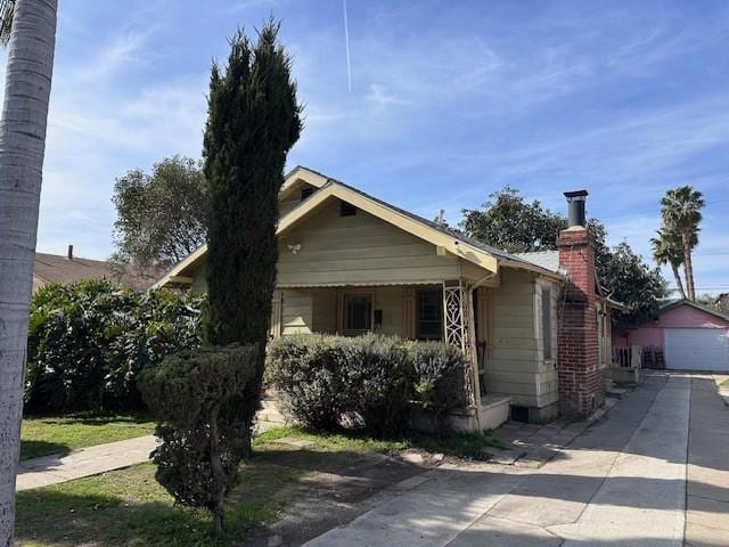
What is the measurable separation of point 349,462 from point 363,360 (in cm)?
149

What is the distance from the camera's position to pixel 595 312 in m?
11.7

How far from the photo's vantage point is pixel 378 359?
290 inches

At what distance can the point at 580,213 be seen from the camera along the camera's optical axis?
11172mm

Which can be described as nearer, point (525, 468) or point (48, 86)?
point (48, 86)

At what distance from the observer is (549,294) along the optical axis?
412 inches

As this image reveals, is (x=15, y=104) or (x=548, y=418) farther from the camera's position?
(x=548, y=418)

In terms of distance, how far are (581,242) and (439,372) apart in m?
5.49

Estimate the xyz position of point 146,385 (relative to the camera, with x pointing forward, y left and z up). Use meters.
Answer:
(3.69, 1.60, -0.83)

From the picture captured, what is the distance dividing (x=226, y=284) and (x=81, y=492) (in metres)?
2.60

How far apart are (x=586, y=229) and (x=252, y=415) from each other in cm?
820

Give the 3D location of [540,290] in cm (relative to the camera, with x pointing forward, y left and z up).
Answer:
(996, -350, -33)

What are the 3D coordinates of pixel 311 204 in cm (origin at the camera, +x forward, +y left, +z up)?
(953, 101, 131)

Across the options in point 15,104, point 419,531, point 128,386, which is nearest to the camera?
point 15,104

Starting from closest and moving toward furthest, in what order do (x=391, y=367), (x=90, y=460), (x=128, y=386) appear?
(x=90, y=460)
(x=391, y=367)
(x=128, y=386)

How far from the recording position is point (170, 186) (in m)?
24.9

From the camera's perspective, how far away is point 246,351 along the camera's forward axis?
172 inches

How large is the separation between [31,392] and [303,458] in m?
6.32

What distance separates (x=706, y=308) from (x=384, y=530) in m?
29.5

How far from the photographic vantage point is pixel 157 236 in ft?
82.7

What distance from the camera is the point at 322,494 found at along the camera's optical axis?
517 cm

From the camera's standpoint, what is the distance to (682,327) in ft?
88.9

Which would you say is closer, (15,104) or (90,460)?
(15,104)
